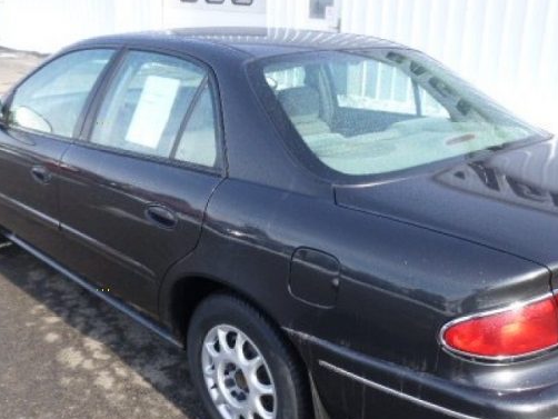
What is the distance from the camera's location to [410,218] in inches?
77.4

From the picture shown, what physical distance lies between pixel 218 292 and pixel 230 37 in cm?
118

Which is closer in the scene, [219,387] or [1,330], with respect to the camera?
[219,387]

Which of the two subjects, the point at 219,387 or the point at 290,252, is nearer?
the point at 290,252

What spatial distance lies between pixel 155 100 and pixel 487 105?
4.88ft

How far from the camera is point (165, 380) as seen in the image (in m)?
3.12

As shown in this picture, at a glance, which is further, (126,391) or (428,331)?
(126,391)

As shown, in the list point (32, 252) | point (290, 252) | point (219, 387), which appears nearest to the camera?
point (290, 252)

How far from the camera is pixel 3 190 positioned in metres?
3.85

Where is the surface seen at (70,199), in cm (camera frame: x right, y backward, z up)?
(-98, -321, 5)

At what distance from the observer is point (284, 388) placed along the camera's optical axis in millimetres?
2250

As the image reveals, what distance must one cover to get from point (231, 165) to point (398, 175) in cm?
61

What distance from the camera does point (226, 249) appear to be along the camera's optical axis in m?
2.36

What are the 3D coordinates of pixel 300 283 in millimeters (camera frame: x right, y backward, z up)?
(69, -2094, -236)

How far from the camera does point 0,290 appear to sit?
4088 mm

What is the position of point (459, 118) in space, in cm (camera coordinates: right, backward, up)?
(77, -282, 39)

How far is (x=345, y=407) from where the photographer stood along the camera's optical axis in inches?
81.4

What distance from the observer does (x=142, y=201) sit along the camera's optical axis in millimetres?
2733

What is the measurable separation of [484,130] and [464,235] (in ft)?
3.38

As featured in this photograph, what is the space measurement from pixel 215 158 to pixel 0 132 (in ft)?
6.20

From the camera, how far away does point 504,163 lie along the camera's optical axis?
2409mm

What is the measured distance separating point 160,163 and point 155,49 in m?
0.59

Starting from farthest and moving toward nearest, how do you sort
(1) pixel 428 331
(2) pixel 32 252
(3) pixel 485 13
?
(3) pixel 485 13 > (2) pixel 32 252 > (1) pixel 428 331
